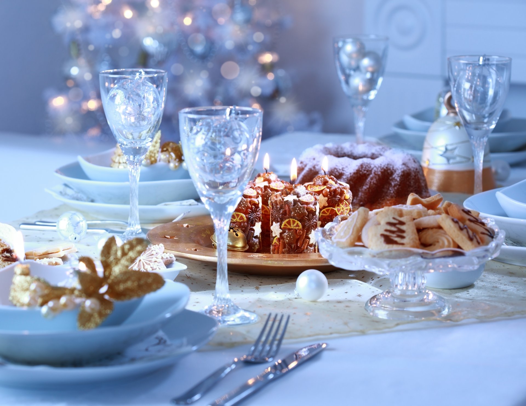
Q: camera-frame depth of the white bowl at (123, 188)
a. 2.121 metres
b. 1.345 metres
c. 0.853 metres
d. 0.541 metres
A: b
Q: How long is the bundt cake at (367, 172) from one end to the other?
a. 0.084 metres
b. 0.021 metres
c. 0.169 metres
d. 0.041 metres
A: c
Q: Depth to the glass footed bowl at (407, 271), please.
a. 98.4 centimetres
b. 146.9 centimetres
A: a
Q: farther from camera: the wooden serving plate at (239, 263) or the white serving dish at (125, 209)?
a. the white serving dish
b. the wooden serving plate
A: a
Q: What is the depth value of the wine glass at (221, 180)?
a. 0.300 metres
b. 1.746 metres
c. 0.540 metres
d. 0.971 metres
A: d
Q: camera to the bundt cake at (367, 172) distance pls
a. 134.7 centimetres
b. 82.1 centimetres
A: a
